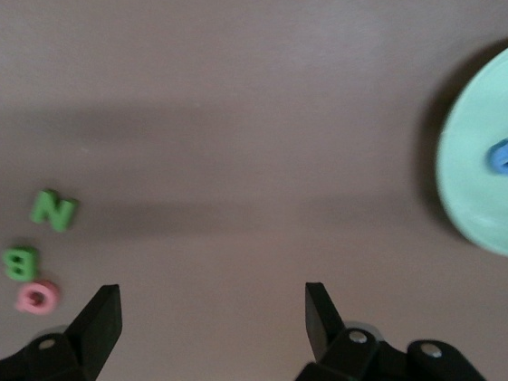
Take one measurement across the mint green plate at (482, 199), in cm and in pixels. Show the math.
Actual size ≈ 15.2 cm
Opposite edges: (479, 71), (479, 245)
Apparent size = 245 − 71 = 174 px
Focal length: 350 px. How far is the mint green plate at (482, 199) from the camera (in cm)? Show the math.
Distance = focal length × actual size ÷ apparent size = 350 × 15.2 ÷ 174 = 30.6 cm
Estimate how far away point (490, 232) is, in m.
0.317
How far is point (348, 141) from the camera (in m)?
0.310
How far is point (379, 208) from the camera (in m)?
0.326
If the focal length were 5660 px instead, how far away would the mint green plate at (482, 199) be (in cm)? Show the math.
Distance = focal length × actual size ÷ apparent size = 5660 × 15.2 ÷ 174 = 494.4 cm
